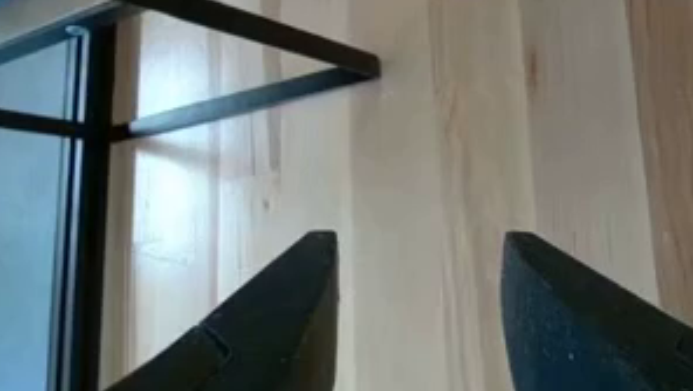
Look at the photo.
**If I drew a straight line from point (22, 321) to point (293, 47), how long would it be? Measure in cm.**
193.0 cm

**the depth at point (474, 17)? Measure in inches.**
13.0 in

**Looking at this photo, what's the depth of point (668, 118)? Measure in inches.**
10.8 in

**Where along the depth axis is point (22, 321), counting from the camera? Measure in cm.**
201.0 cm

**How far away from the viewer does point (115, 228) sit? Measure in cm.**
45.9 cm

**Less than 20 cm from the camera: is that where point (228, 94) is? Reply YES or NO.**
NO

